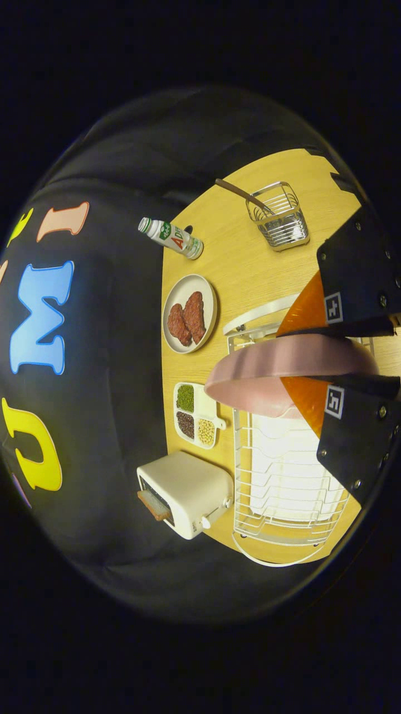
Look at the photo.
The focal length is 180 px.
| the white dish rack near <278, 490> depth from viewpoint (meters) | 0.249 |
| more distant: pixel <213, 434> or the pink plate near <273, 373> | pixel <213, 434> |
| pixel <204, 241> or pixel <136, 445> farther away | pixel <136, 445> |
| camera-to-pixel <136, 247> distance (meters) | 0.562 |
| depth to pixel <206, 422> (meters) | 0.398 |
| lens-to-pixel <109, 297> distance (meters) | 0.494 |
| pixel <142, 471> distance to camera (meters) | 0.350 |
